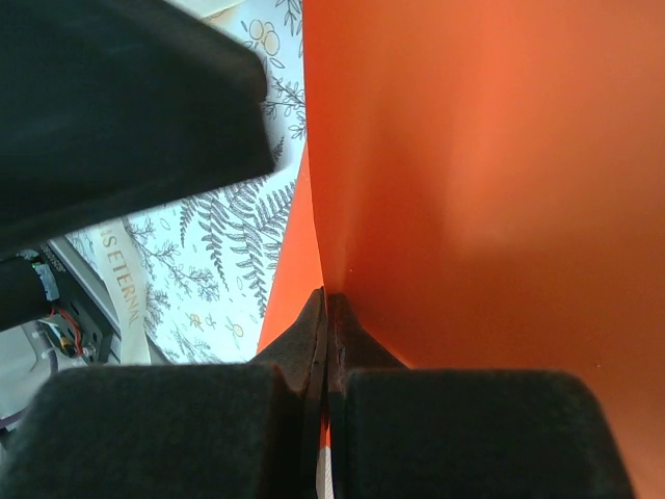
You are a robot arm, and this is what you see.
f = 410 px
**Question:** Taking depth into account, what's the distance between the surface at (570,386) and the surface at (111,235) (centimeters)?
**Answer:** 33.2

**Question:** Taking depth into account, what's the distance between the surface at (394,361) and the surface at (74,338) (centimeters)?
**Answer:** 40.3

**Question:** Taking depth into account, what's the distance between the surface at (160,289) and the surface at (563,336) (centimeters)?
**Answer:** 25.2

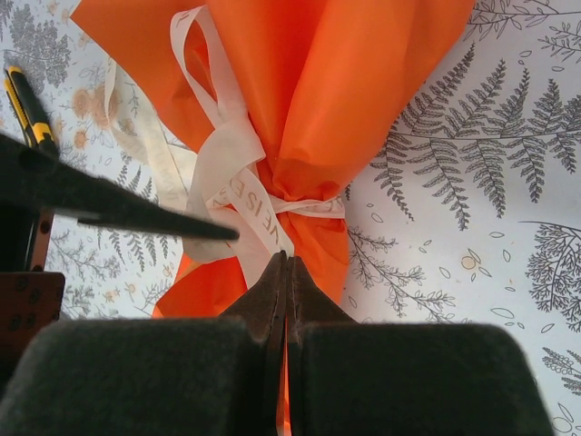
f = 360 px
**Question:** Taking depth into account, what's the distance between the surface at (170,59) and the surface at (162,32) (centimeters)?
**Answer:** 1.7

**Question:** Taking depth into account, what's the distance between the surface at (449,193) and the surface at (50,242) (centimeters)?
**Answer:** 45.2

**Question:** Taking depth into account, what's the distance between the surface at (14,81) and the surface at (505,224) (centimeters)?
**Answer:** 53.3

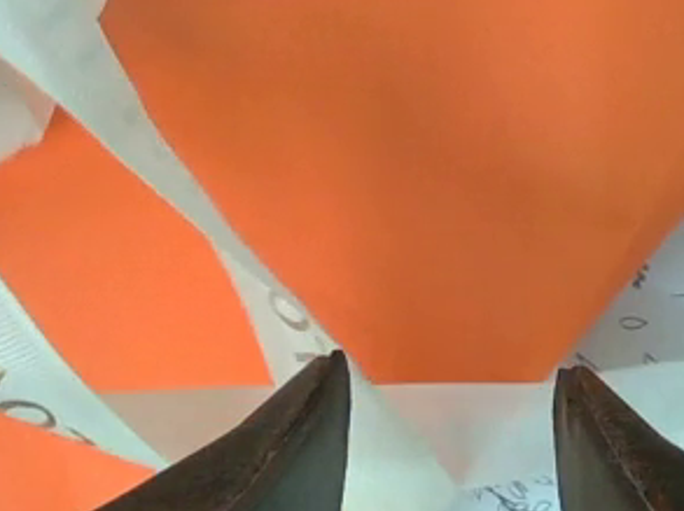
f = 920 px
**Question:** Taking depth into account, what's the distance between the surface at (64,166) and the surface at (458,131) (centimeters)?
**Answer:** 9.7

**Question:** Taking depth into account, what's the distance between the surface at (386,505) and the surface at (92,208) (centimeters)?
**Answer:** 10.2

**Question:** Taking depth into account, what's the distance between the surface at (213,267) and the surface at (115,248) (centimeters)?
**Answer:** 2.5

